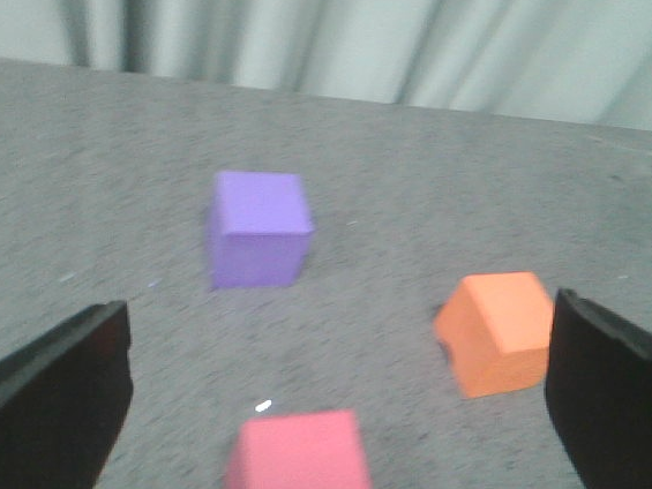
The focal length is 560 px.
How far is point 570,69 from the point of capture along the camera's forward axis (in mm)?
684

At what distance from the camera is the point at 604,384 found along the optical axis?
0.271ft

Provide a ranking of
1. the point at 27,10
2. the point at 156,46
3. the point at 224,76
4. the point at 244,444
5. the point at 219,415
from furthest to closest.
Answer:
the point at 224,76
the point at 156,46
the point at 27,10
the point at 219,415
the point at 244,444

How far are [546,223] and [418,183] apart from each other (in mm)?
138

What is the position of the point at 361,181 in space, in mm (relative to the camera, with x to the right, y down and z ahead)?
(34, -60, 539)

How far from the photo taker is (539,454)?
39.0cm

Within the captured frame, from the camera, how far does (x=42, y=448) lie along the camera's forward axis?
7.4 cm

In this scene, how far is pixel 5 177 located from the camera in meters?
0.43

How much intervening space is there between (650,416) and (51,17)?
1.895ft

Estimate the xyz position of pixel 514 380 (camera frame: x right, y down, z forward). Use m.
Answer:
(0.132, 0.095, 0.404)

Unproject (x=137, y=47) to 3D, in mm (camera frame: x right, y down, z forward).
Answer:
(-191, -200, 571)

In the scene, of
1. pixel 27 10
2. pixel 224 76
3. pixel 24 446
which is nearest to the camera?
pixel 24 446

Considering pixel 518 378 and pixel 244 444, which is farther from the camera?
pixel 518 378

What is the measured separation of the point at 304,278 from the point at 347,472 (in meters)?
0.18

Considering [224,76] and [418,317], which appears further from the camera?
[224,76]

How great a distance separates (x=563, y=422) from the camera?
9.2cm

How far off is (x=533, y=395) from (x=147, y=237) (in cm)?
30.9

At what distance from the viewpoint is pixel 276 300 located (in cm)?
41.9

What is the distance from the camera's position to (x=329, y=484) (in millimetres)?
280

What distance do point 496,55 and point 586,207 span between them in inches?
7.83

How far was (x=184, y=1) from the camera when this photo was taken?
0.53 m

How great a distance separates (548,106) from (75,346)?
0.75m

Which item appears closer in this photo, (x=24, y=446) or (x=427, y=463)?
(x=24, y=446)
